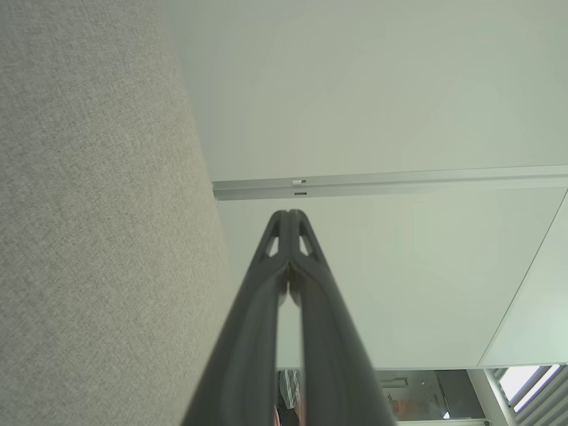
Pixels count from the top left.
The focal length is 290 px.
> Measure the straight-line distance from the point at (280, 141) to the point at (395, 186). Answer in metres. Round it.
0.30 metres
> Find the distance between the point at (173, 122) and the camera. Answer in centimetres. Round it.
29 centimetres
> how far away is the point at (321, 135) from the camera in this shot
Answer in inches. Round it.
25 inches
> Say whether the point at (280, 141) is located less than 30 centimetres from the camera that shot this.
No
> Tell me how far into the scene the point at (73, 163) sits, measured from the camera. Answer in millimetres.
162 millimetres
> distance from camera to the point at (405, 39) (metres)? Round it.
0.52 metres
